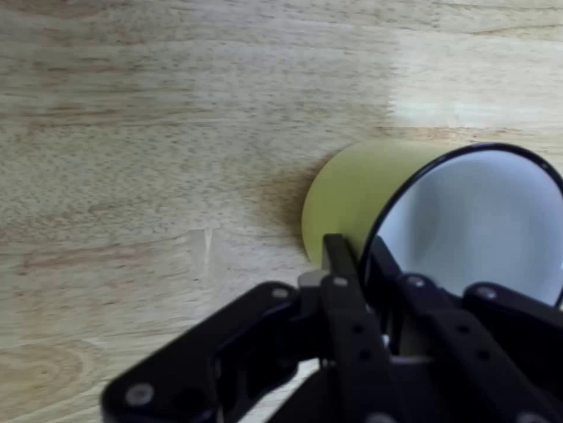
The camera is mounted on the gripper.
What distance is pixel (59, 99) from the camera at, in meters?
0.185 meters
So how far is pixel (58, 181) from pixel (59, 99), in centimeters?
3.6 centimeters
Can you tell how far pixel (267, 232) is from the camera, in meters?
0.228 meters
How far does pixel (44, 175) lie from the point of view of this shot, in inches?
7.5 inches
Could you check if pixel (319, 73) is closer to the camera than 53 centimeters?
Yes
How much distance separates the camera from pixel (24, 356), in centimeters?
20.3 centimeters
